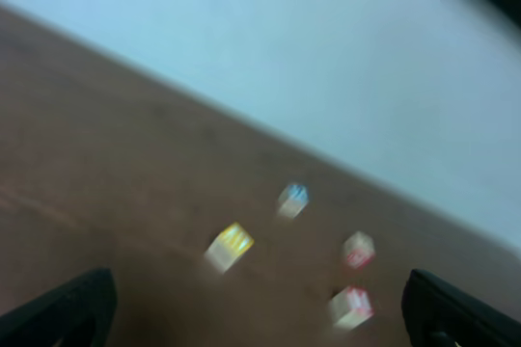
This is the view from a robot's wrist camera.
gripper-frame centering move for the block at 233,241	24 mm left / 135 mm down.
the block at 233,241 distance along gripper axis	193 mm.
